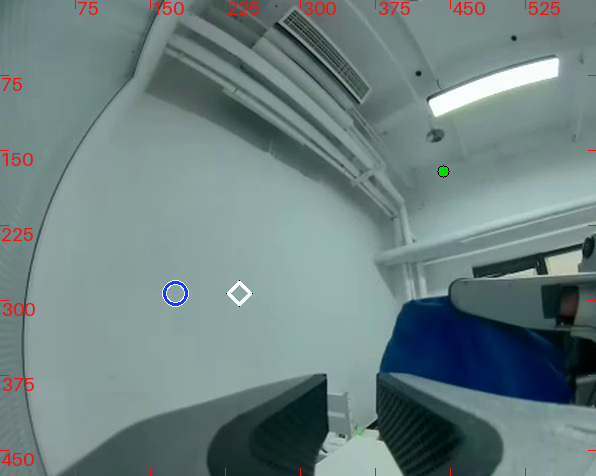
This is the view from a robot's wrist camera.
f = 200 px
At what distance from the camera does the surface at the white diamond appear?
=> 4.0 ft.
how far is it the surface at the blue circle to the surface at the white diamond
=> 1.2 ft.
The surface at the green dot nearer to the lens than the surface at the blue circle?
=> Nope.
